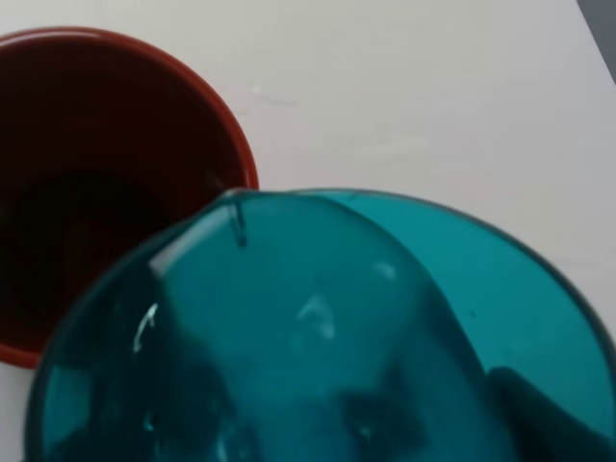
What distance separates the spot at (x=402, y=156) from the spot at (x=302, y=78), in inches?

2.3 inches

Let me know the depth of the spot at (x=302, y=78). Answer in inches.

10.1 inches

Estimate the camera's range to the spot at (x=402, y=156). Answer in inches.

10.6 inches

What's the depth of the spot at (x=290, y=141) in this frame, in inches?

9.8 inches

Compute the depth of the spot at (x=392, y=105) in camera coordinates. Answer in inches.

10.6 inches

